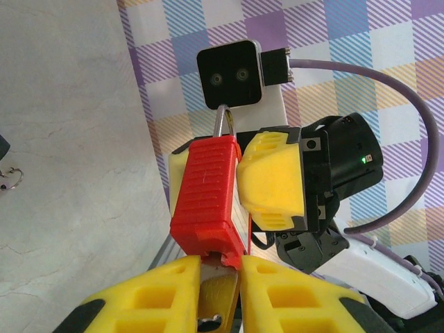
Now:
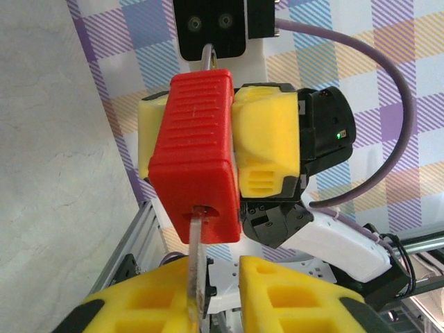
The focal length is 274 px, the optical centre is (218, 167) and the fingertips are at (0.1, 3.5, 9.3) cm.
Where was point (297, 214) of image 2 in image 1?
[332, 239]
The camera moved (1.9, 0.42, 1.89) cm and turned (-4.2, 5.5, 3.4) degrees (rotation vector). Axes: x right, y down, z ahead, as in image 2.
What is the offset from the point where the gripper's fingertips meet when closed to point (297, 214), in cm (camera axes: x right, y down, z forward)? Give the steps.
Match in image 1: (332, 239)
Lens distortion: small
Without the rotation = (332, 239) rotated by (4.2, -5.5, -3.4) degrees = (304, 210)
Disparity in x = 304 - 297 = 7 px, too small to triangulate
Depth by eye ≈ 28.0 cm
Right of the camera = (x - centre x) * depth / focal length = (297 - 218) * 28.0 / 274 = 8.1 cm
Down from the camera = (y - centre y) * depth / focal length = (214 - 167) * 28.0 / 274 = 4.8 cm
Offset = (right, down, depth) - fingertips = (8.1, 4.8, 28.0) - (0.1, 3.5, 9.3) = (8.0, 1.3, 18.7) cm
Would closing now pinch that exact spot? no
